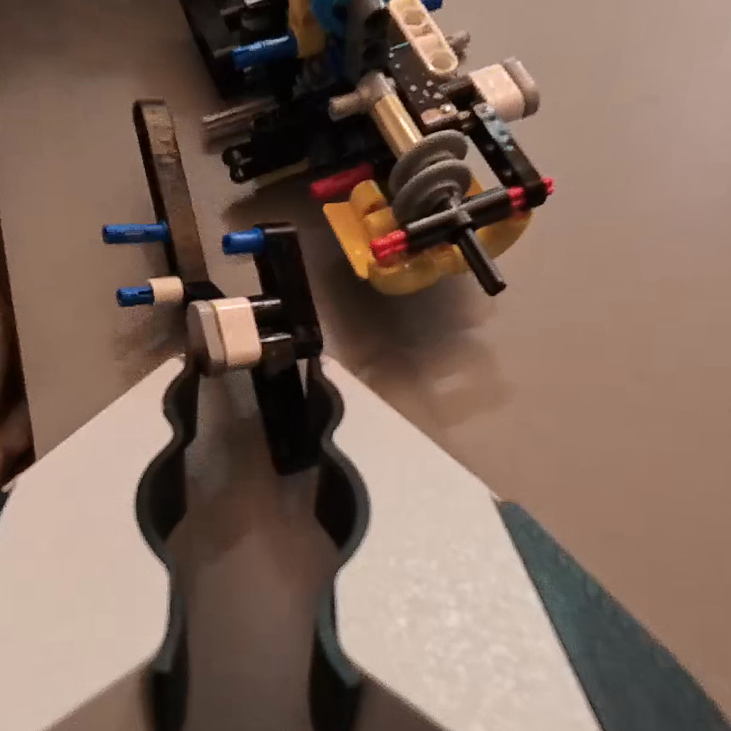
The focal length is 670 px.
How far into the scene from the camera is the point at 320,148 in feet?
0.64

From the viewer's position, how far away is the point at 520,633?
76 mm

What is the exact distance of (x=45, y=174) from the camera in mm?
200

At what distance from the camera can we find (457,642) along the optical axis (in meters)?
0.07

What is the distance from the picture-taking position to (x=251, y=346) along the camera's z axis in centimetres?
14.0

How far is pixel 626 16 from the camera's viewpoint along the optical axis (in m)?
0.24

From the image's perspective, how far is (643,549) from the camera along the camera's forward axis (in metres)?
0.16
